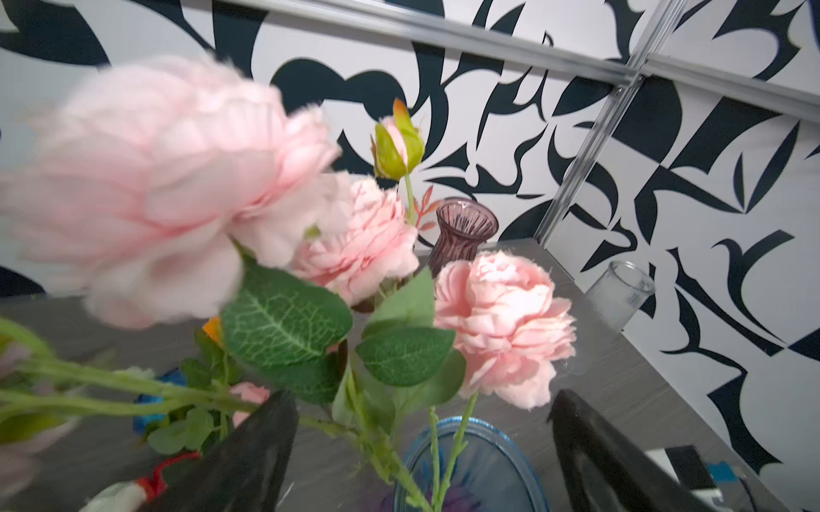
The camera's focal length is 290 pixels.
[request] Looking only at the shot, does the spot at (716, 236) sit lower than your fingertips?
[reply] no
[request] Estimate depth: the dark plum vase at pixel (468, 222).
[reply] 0.444 meters
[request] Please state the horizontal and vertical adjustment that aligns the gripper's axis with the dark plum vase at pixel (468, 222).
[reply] right 0.079 meters, then down 0.083 meters
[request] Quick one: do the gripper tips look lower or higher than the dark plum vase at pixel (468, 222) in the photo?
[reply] lower
